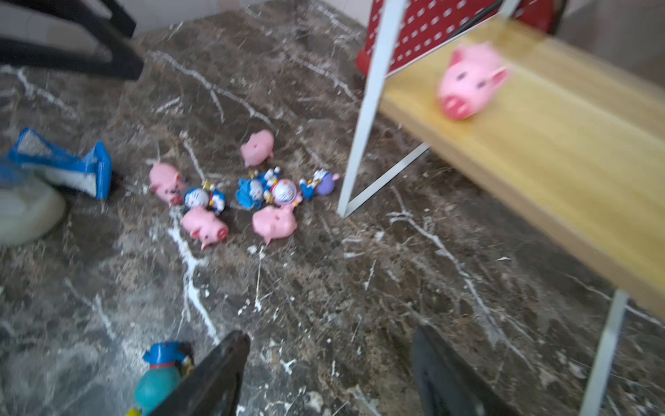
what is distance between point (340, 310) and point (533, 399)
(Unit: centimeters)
19
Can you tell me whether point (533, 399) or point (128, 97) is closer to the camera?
point (533, 399)
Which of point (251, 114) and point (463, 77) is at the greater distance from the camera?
point (251, 114)
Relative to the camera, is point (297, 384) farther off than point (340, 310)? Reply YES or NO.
NO.
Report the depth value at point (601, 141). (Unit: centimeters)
15
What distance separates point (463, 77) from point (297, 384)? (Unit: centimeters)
25
